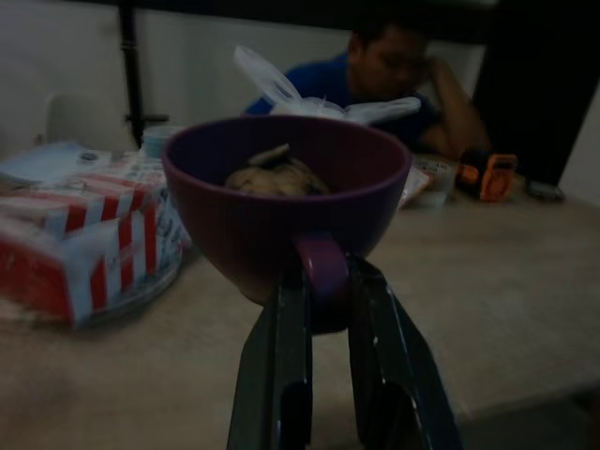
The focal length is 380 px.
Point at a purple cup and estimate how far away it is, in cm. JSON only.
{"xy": [248, 233], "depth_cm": 10.7}
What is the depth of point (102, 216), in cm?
31.7
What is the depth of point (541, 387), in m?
0.30
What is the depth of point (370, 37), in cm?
80.6
